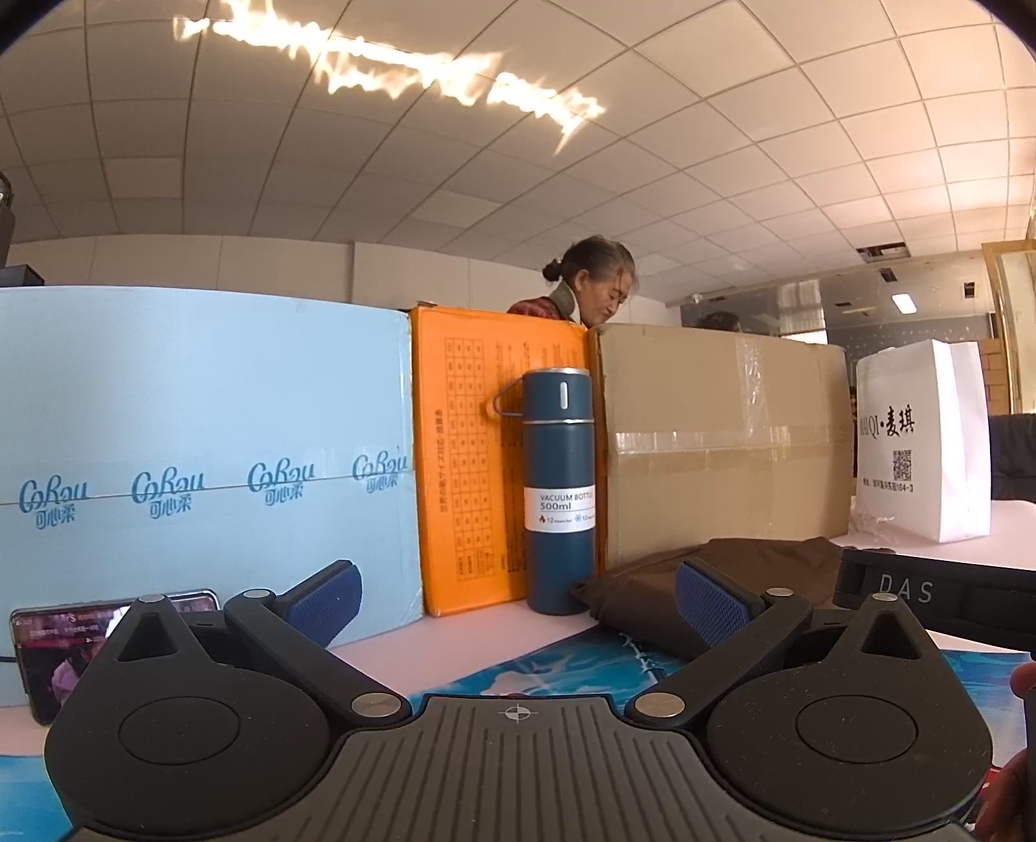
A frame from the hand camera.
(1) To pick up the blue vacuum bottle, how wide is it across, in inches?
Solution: 2.5 in.
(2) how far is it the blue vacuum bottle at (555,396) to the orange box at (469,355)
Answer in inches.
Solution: 3.7 in.
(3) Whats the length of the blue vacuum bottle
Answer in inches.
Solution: 8.7 in.
